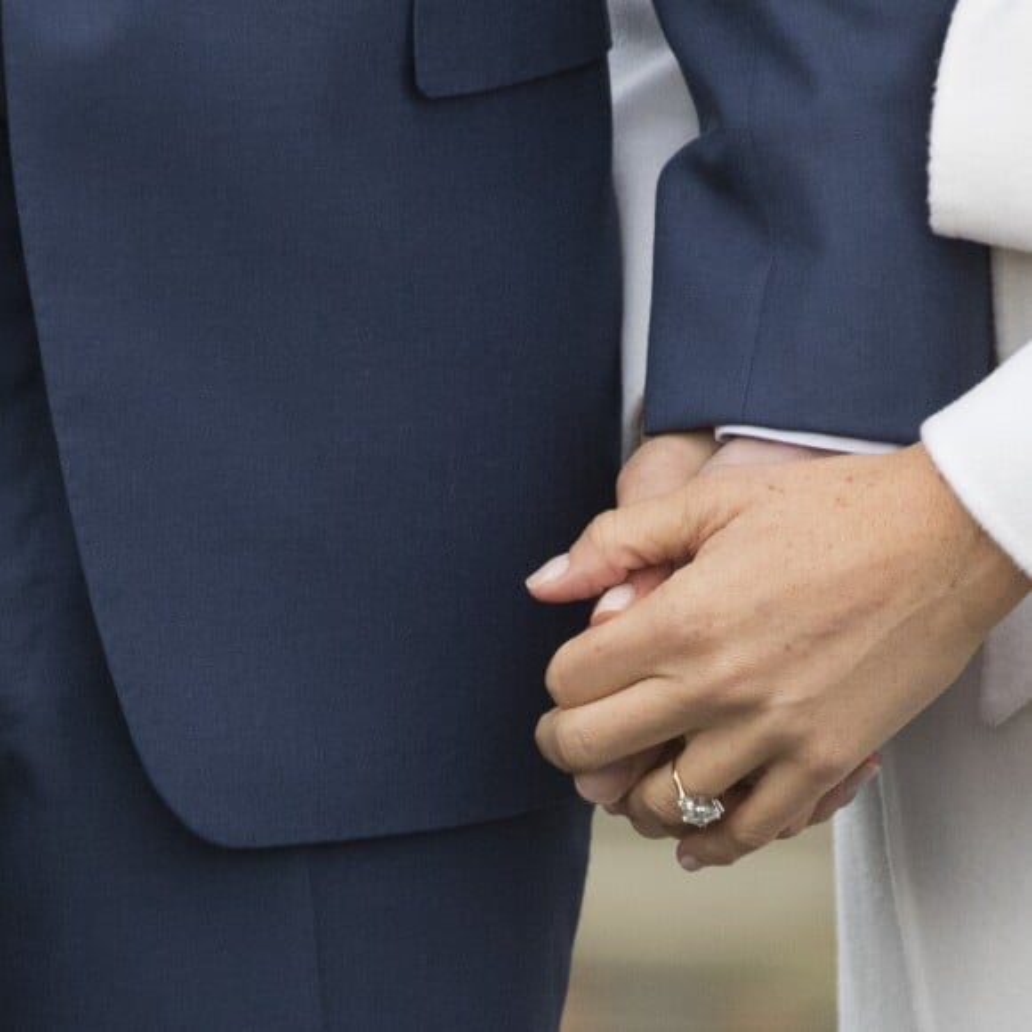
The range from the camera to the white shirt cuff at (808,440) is one hundred seven centimetres.
